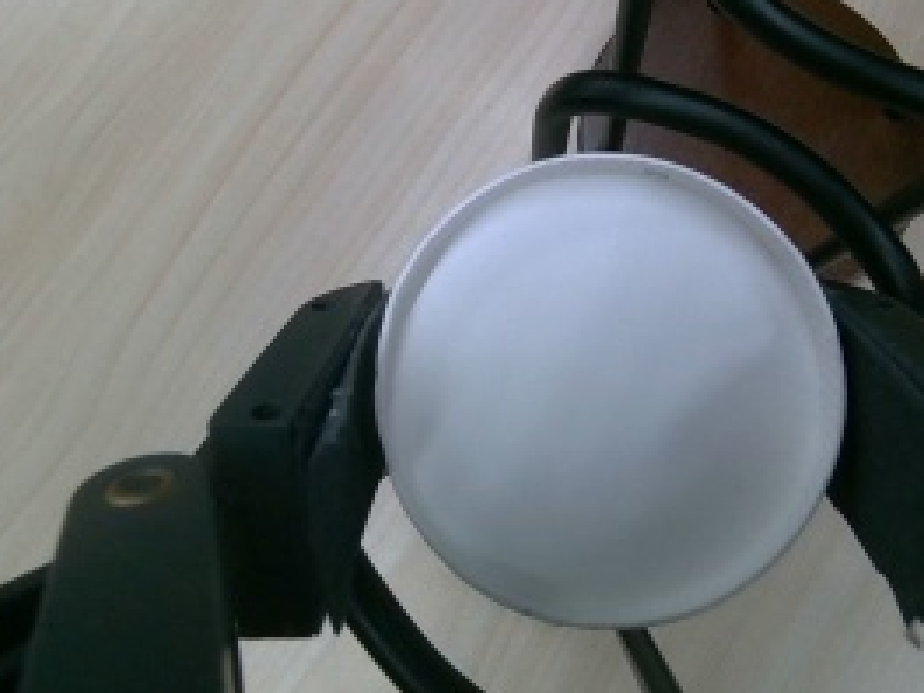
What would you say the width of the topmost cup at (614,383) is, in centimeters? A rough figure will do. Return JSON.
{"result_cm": 5}

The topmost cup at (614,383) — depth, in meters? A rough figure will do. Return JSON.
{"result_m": 0.08}

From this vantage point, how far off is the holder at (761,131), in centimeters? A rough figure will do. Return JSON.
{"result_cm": 11}

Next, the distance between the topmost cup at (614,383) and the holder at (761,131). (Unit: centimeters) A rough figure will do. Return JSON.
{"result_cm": 5}

